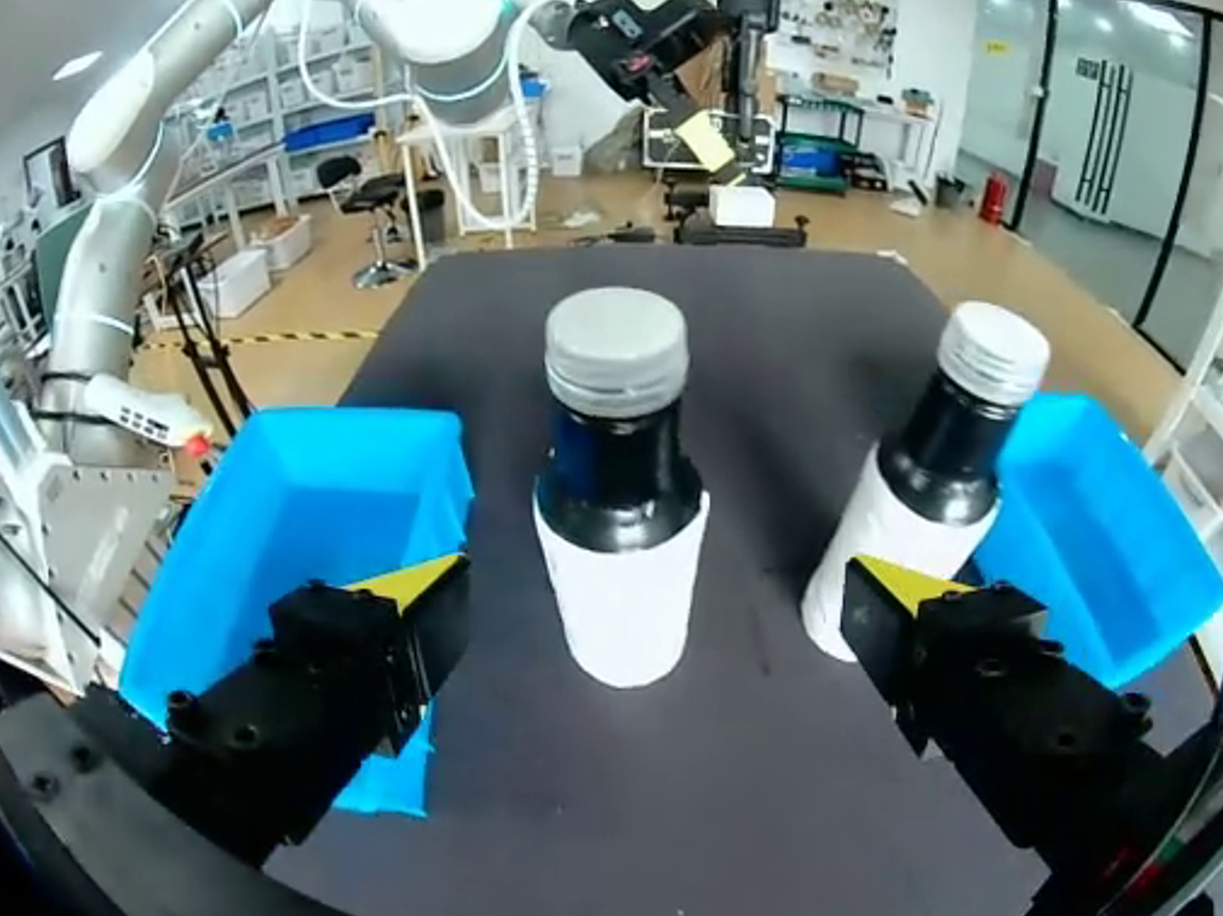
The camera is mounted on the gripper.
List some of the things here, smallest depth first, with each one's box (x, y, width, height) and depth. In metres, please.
black bottle: [533, 288, 177, 400]; 0.154 m
black bottle: [802, 303, 247, 359]; 0.177 m
black stool: [317, 155, 100, 133]; 1.939 m
white storage bin: [259, 216, 53, 55]; 2.212 m
white storage bin: [308, 24, 38, 32]; 2.670 m
white storage bin: [279, 78, 29, 31]; 2.859 m
blue plastic bin: [283, 114, 92, 39]; 2.985 m
red fire extinguisher: [978, 172, 32, 53]; 3.477 m
white storage bin: [552, 145, 32, 32]; 3.624 m

